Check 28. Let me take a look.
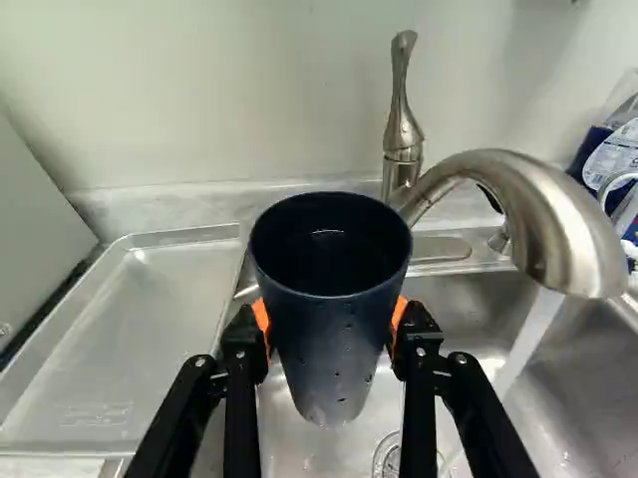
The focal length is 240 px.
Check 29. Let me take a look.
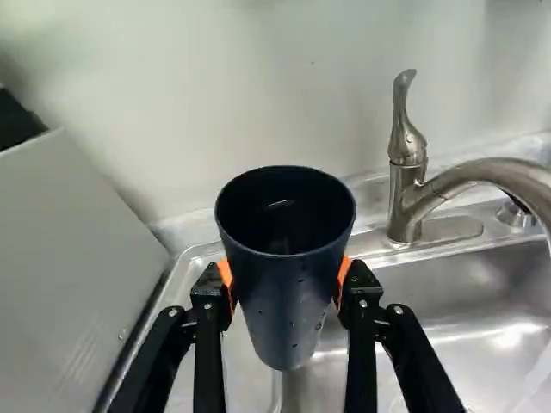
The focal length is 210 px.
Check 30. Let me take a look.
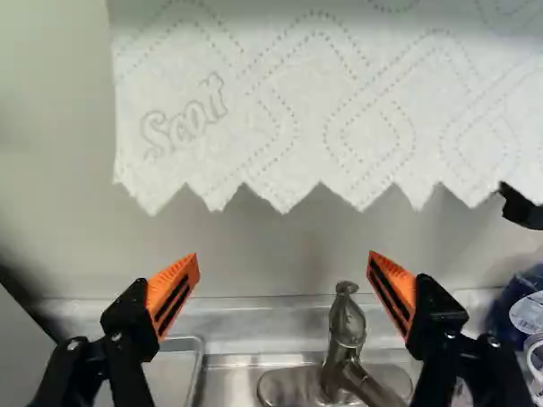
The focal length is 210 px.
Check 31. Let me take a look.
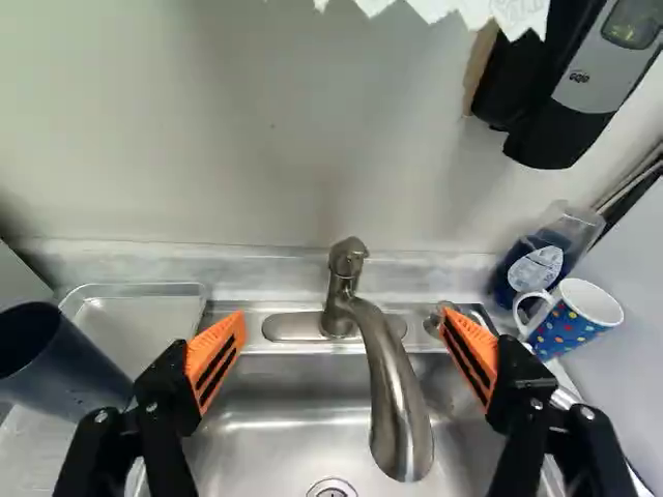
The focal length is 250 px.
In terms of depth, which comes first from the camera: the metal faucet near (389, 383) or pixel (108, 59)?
The metal faucet near (389, 383)
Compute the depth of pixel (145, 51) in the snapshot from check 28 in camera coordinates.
About 29.0 centimetres
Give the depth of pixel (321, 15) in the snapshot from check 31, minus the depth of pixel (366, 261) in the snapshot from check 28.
9.0 centimetres
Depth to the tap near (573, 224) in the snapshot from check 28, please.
About 12.0 centimetres
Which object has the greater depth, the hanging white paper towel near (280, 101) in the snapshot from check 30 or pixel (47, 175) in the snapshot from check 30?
Pixel (47, 175) in the snapshot from check 30
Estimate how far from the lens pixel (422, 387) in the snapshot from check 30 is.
About 7.8 centimetres
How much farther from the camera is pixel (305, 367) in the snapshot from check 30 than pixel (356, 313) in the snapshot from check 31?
10.7 centimetres
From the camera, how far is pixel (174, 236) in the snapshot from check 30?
About 33.6 centimetres
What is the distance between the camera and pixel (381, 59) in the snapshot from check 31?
About 26.9 centimetres
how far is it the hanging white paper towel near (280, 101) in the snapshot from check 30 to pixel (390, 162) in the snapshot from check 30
About 4.2 centimetres
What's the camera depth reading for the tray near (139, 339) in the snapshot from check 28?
About 28.9 centimetres
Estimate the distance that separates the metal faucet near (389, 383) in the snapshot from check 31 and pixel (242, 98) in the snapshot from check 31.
About 33.8 centimetres
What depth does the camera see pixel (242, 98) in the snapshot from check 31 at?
About 28.7 centimetres
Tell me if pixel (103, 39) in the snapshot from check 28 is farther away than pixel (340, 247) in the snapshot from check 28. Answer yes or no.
Yes
